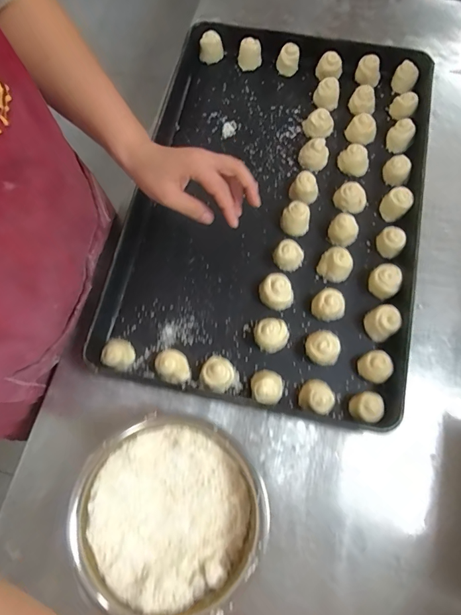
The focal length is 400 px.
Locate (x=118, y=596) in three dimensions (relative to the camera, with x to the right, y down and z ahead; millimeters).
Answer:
(-114, 292, 407)

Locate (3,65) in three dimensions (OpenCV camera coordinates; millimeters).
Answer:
(-165, -176, 292)

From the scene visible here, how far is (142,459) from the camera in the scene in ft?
1.509

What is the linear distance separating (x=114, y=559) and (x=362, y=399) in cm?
32.7

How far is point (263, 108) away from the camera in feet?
2.197

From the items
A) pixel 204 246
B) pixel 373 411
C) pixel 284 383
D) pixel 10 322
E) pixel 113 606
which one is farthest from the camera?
pixel 204 246

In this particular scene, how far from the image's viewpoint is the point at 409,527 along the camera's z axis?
683mm

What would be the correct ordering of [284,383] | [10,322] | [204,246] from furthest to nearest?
[204,246] → [284,383] → [10,322]

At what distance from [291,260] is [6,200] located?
357 millimetres

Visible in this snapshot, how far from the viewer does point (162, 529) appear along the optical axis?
17.65 inches

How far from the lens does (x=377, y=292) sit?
1.805ft

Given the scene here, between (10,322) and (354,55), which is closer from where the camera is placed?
(10,322)

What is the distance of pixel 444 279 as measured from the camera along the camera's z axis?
0.565 m

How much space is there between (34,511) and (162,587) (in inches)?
7.24

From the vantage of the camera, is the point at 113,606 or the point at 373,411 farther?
the point at 373,411

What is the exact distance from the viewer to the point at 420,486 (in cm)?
69.3

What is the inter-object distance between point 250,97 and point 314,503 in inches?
24.56

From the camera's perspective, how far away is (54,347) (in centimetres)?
46.8

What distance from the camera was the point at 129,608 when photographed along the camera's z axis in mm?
401

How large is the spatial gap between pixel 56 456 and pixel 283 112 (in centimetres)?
61.4

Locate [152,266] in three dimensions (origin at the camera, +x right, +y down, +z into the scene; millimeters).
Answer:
(-115, -60, 589)

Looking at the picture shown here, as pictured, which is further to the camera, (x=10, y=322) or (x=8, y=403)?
(x=8, y=403)

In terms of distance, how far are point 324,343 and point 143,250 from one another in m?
0.295
